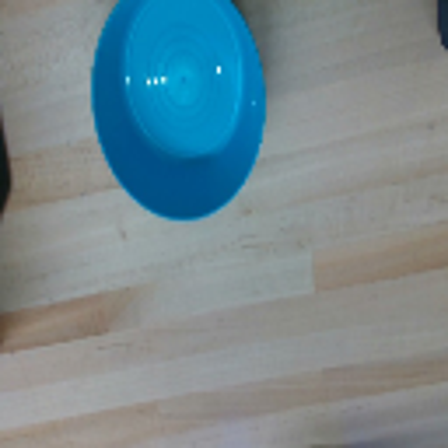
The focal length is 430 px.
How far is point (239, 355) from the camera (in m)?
0.438
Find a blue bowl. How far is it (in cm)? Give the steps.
Pixel: (176, 106)
Edge pixels: (92, 110), (264, 110)
Size in pixels = 264 − 92 = 172 px
True size ≈ 13.7 cm
Depth = focal length × true size / size in pixels = 430 × 13.7 / 172 = 34.2 cm
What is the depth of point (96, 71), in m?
0.340
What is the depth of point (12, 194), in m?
0.394
